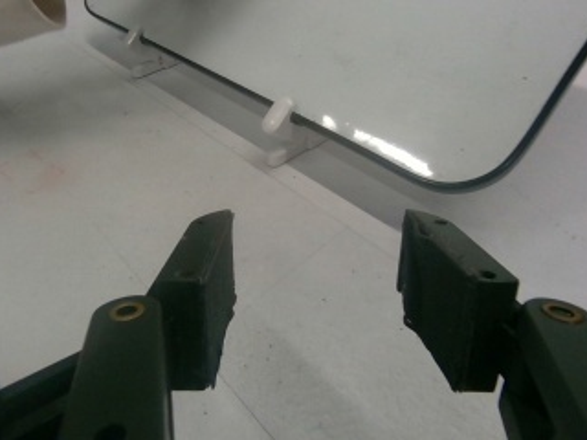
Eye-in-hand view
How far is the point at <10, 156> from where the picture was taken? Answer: 25.4cm
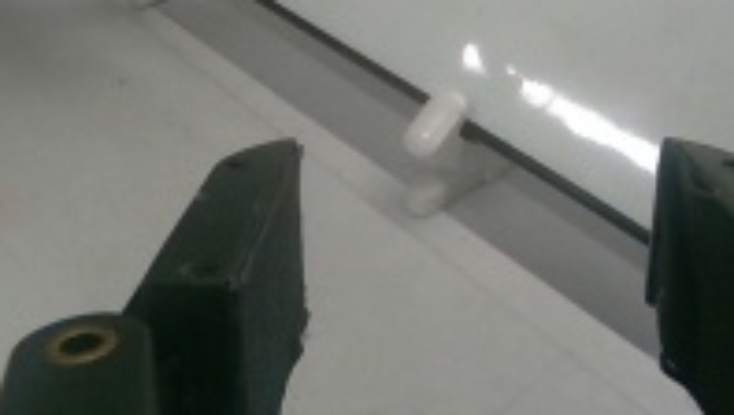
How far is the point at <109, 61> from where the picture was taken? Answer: 31.0cm
